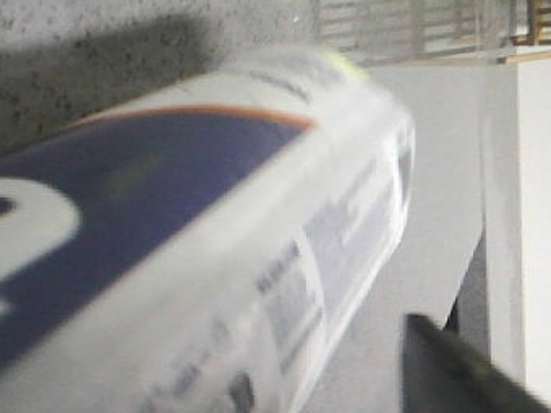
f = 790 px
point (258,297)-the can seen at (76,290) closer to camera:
the can seen at (76,290)
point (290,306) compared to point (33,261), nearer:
point (33,261)
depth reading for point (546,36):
47.5 inches
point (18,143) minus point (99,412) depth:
3.4 inches
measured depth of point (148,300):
4.0 inches
